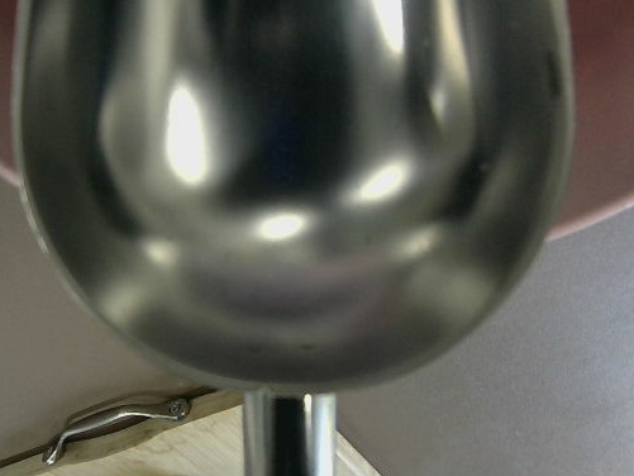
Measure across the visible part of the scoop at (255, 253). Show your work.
Actual span ~ 8.3 cm
Edges: (49, 253), (533, 253)
Span in the image = 533 - 49 = 484 px
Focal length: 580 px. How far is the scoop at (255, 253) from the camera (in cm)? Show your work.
Distance = focal length * actual span / span in the image = 580 * 8.3 / 484 = 9.9 cm
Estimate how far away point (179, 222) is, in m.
0.103
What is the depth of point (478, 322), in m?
0.100
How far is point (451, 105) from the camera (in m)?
0.103
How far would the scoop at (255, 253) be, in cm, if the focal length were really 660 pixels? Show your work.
Distance = focal length * actual span / span in the image = 660 * 8.3 / 484 = 11.3 cm
